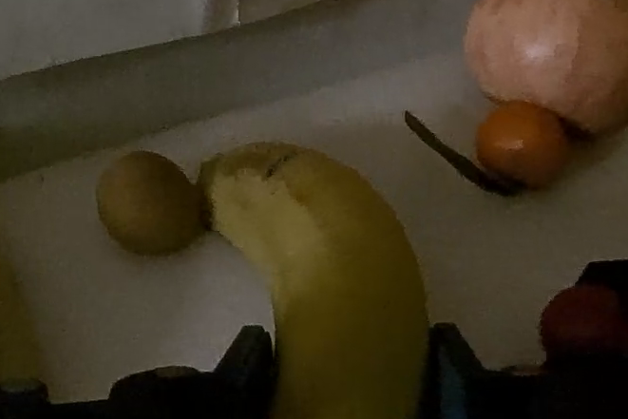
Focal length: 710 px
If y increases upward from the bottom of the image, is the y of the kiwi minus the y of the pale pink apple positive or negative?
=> Negative.
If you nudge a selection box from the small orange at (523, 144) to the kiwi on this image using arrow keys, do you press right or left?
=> Left.
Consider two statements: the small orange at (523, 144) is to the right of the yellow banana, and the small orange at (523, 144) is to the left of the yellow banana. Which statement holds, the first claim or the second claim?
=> The first claim.
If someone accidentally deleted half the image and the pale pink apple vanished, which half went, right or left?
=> Right.
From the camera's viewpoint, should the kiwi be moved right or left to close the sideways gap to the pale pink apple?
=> Right.
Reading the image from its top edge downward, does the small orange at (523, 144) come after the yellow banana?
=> No.
